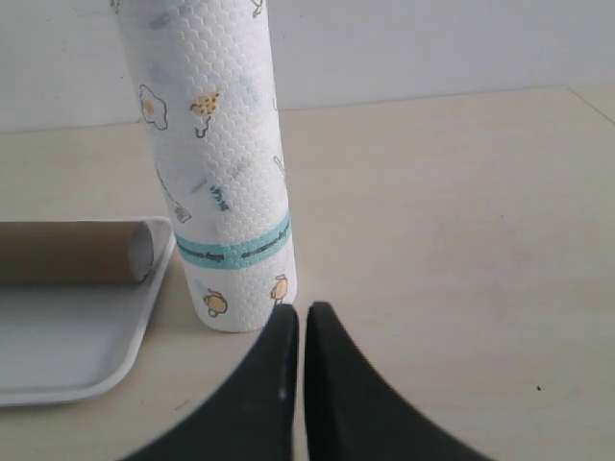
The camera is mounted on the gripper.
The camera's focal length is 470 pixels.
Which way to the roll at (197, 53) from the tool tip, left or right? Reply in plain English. Measured against the claw, the roll at (197, 53) lies left.
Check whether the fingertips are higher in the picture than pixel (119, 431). Yes.
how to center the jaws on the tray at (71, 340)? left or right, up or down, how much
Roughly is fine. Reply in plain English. Relative to where the gripper currently aims, the tray lies 171 millimetres to the left and 142 millimetres down.
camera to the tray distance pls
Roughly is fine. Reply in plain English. The distance between the lens and the tray is 355 millimetres.
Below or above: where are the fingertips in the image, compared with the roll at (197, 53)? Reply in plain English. The fingertips appear below the roll at (197, 53) in the image.
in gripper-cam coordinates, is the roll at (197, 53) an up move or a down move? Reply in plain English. Aiming the end effector at the roll at (197, 53) requires, in the camera image, a move up.
